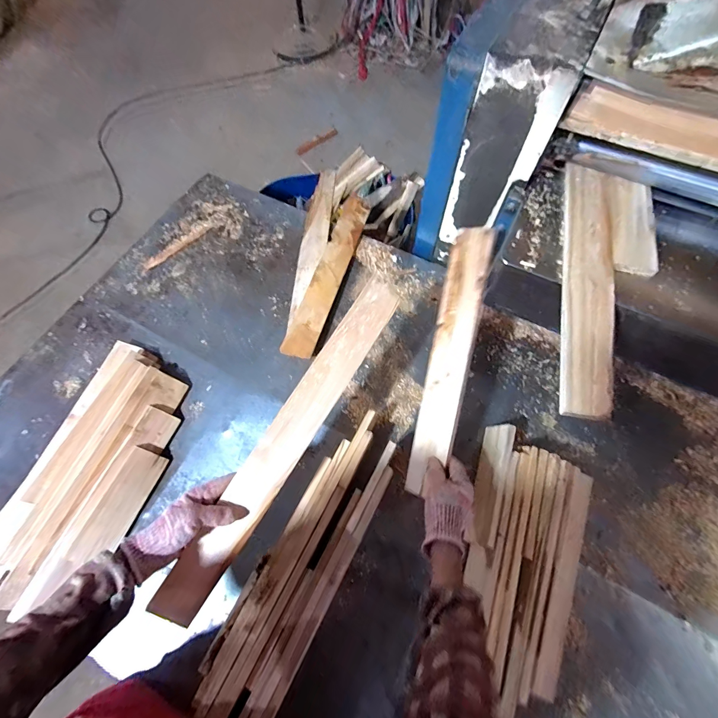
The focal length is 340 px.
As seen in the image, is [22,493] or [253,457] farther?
[22,493]

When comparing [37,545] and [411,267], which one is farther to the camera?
[411,267]

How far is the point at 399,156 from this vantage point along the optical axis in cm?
189.2

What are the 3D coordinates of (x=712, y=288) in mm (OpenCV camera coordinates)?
(535, -107, 517)

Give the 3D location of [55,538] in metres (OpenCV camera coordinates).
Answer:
(-0.521, 0.309, 0.587)

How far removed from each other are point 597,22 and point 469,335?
1.551 ft

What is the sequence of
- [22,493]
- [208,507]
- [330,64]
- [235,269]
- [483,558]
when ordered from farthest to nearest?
[330,64] → [235,269] → [22,493] → [483,558] → [208,507]

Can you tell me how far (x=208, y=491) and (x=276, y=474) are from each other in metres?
0.10

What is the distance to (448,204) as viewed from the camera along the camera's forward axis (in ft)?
2.30

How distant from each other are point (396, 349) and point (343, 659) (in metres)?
0.56

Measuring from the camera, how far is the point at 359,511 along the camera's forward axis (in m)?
0.58

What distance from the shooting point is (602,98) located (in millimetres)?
472

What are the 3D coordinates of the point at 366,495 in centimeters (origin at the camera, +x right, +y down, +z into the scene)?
(1.4, 23.5, 58.7)

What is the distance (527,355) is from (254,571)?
2.201 ft

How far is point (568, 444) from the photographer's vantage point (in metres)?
0.68

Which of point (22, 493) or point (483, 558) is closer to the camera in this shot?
point (483, 558)

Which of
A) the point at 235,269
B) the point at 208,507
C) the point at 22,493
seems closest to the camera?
the point at 208,507

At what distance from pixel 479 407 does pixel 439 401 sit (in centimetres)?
16.3

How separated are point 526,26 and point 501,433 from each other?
0.64 metres

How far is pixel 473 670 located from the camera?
344 millimetres

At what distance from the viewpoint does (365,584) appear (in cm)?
59.3

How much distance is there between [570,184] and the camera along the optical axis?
23.27 inches

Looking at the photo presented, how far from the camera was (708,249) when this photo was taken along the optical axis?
0.54 metres
